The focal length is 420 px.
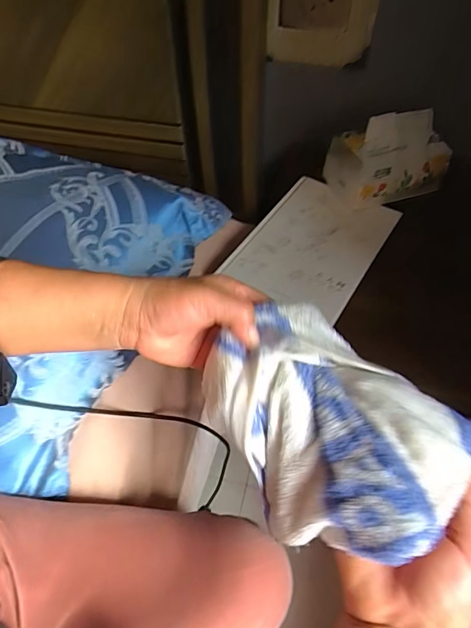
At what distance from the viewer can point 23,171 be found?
532 mm

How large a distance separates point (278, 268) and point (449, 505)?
0.34 meters

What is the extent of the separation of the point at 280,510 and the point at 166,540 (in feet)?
0.45

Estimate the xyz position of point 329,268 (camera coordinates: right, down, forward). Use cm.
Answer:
(11.8, -5.7, 53.2)

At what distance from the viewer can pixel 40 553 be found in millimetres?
339

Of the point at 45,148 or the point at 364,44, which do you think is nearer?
the point at 364,44

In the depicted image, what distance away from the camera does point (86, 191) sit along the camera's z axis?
503mm

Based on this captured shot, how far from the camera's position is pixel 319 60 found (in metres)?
0.59

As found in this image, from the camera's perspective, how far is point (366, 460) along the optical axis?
0.837 feet

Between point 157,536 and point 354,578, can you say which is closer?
point 354,578

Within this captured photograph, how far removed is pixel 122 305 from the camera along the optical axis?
307 mm

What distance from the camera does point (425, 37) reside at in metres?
0.63

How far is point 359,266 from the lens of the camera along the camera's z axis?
53.1cm

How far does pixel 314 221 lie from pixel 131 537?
0.44 meters

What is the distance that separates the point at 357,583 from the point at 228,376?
0.15m

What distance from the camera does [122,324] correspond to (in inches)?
12.21

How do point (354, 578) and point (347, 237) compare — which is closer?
point (354, 578)

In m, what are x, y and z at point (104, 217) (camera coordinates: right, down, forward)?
(-0.151, -0.111, 0.488)

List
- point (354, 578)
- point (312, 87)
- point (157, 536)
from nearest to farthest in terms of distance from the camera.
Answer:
point (354, 578)
point (157, 536)
point (312, 87)

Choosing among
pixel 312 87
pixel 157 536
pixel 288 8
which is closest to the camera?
pixel 157 536

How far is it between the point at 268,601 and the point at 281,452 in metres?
0.18

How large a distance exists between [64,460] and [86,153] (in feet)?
1.41

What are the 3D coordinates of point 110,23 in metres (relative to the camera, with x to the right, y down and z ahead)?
(-0.146, -0.339, 0.492)
